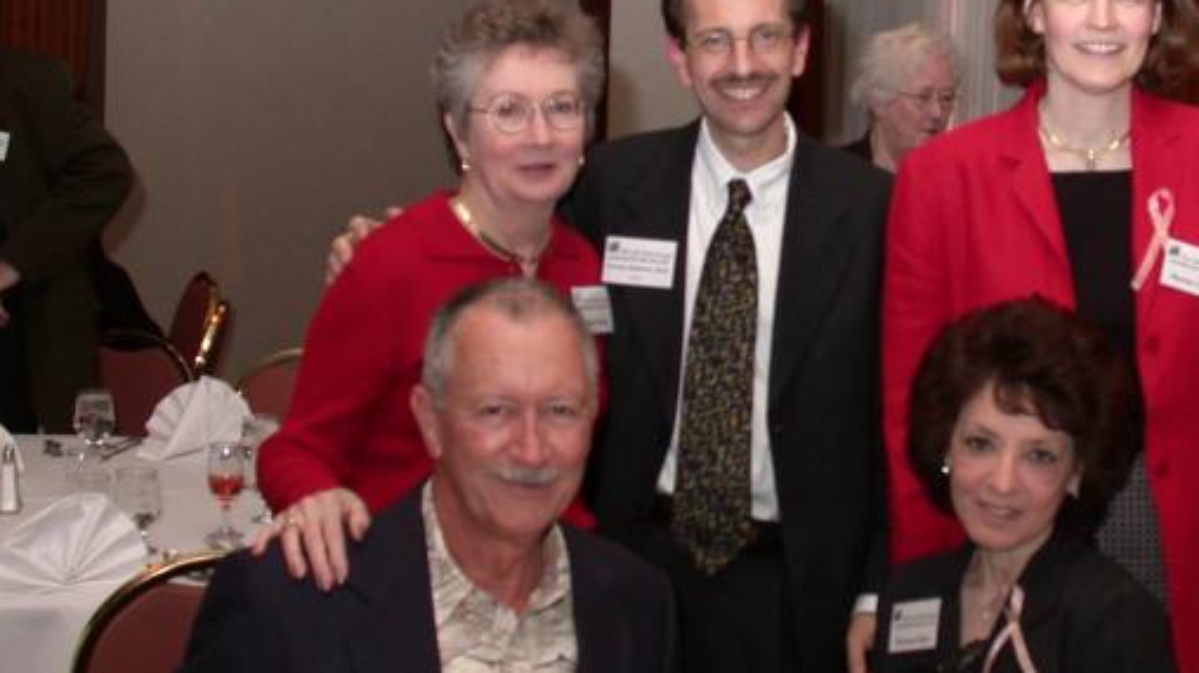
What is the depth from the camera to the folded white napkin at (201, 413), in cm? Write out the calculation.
Edge pixels: (138, 451), (251, 416)
Actual size across the view: about 26.3 cm
Size in pixels = sqrt((251 - 138)^2 + (451 - 416)^2) = 118 px
Focal length: about 2230 px
Depth = focal length * actual size / size in pixels = 2230 * 26.3 / 118 = 497.0 cm
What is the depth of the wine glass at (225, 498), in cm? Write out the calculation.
Edge pixels: (226, 442), (226, 548)
Actual size across the view: about 20.2 cm
Size in pixels = 548 - 442 = 106 px
Depth = focal length * actual size / size in pixels = 2230 * 20.2 / 106 = 425.0 cm
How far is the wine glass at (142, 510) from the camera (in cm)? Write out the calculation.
Edge pixels: (152, 462), (152, 554)
Actual size across the view: about 17.2 cm
Size in pixels = 554 - 462 = 92 px
Depth = focal length * actual size / size in pixels = 2230 * 17.2 / 92 = 416.9 cm
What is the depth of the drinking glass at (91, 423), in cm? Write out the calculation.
Edge pixels: (96, 388), (96, 457)
Actual size across the view: about 14.4 cm
Size in pixels = 457 - 388 = 69 px
Depth = focal length * actual size / size in pixels = 2230 * 14.4 / 69 = 465.4 cm
